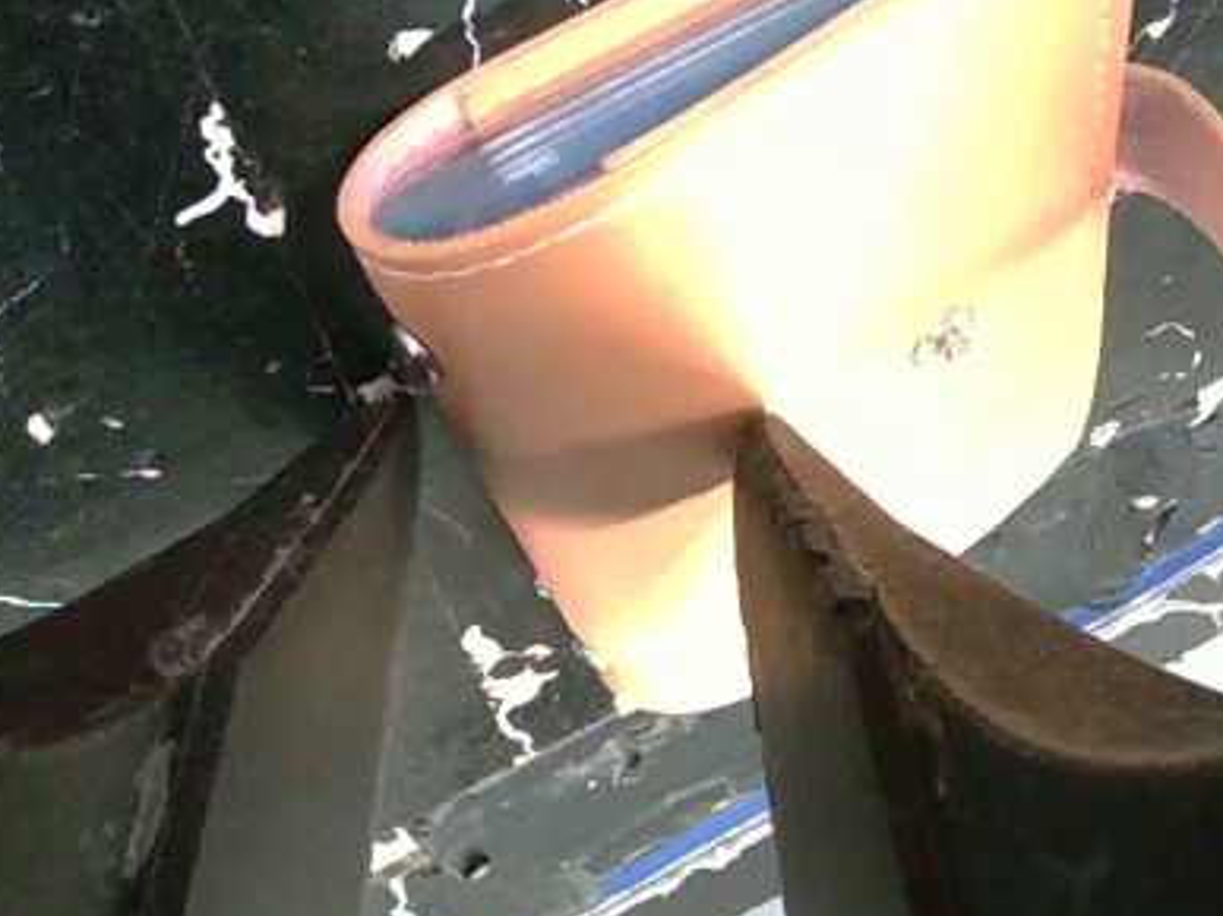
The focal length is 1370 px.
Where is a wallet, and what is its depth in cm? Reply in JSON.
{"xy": [744, 206], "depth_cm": 12.3}
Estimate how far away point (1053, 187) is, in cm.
14.8
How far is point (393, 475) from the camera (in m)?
0.13
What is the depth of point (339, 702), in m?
0.11
